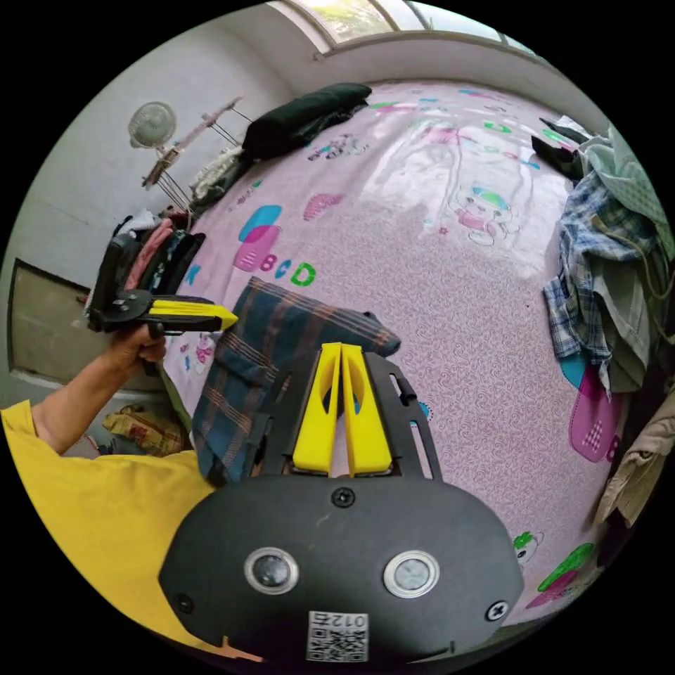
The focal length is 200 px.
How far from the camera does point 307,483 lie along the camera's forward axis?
0.153 ft

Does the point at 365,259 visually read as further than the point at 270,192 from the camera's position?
No

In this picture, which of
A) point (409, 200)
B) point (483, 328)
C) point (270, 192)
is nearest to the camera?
point (483, 328)

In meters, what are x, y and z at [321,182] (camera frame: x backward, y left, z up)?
(-0.383, 0.043, 0.388)

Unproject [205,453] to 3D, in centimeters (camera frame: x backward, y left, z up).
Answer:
(-26.5, 23.3, -19.1)

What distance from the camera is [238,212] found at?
1.717 ft

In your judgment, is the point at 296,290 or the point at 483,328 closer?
the point at 483,328

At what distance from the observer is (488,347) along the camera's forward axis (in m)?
0.195

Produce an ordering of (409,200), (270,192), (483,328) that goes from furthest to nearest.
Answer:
(270,192), (409,200), (483,328)

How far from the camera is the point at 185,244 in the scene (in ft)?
1.726

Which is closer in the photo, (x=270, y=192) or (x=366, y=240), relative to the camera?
(x=366, y=240)

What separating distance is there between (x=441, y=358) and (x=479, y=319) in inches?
2.76

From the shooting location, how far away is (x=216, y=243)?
521mm

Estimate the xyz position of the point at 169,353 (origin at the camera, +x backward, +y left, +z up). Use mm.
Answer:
(-472, 523, -31)

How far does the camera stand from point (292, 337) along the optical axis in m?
0.235

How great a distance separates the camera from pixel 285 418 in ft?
0.236

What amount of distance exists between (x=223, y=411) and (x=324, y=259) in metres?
0.295

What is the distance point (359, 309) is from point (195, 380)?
41.2 cm

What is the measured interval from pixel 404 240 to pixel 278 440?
0.981 feet

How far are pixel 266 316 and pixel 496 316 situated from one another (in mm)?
298

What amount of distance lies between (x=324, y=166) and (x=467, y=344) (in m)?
0.550

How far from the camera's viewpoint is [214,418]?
10.61 inches

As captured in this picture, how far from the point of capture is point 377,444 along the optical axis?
2.56 inches
